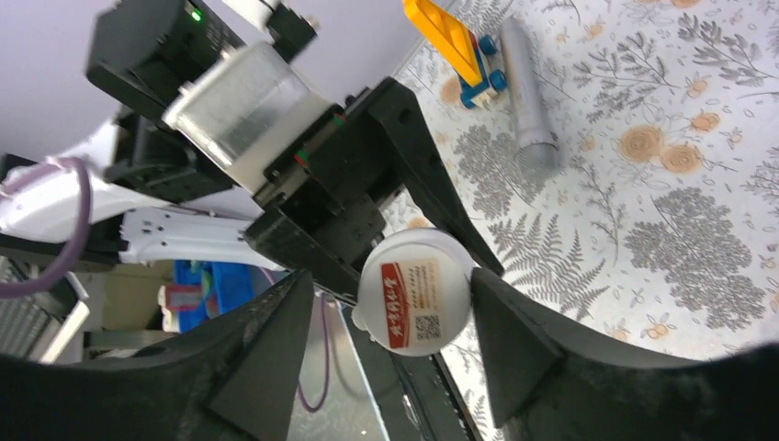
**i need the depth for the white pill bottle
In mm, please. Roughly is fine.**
about 146 millimeters

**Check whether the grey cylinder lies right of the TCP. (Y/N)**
Y

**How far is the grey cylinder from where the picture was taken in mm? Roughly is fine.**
about 439 millimeters

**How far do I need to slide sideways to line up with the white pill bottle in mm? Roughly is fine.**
8 millimeters to the right

